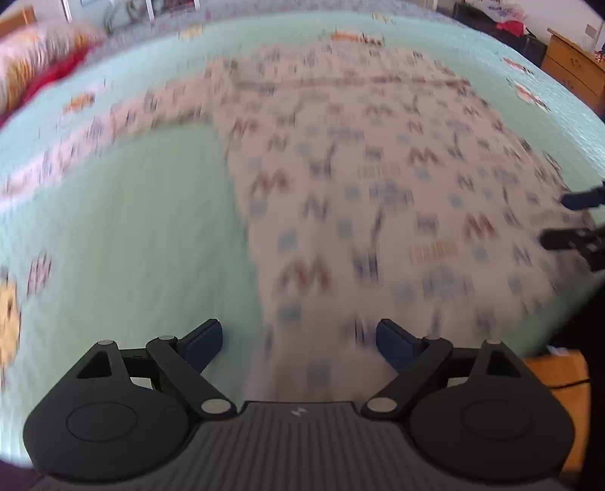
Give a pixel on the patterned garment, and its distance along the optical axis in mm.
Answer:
(378, 196), 209 mm

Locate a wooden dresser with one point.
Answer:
[574,68]

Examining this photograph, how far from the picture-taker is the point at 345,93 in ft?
1.00

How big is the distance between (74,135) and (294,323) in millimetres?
438

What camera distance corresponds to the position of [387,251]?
0.603ft

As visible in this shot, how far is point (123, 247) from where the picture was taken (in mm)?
194

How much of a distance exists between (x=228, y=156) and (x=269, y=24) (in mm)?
599

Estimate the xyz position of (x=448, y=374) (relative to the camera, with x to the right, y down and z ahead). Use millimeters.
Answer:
(54, 43, 84)

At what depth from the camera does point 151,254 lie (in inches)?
7.48

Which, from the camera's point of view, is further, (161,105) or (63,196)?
(161,105)

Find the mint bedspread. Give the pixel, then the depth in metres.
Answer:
[132,226], 0.206 metres

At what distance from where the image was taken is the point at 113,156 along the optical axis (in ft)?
0.86

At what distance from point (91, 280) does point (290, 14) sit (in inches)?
35.76

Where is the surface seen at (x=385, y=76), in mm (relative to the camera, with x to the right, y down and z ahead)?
(128, -264, 337)

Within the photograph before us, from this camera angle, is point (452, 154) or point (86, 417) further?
point (452, 154)

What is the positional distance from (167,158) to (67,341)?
195mm

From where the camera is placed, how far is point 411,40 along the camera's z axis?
0.50 m

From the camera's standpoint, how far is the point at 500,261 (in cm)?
17.7

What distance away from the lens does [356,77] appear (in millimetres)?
331
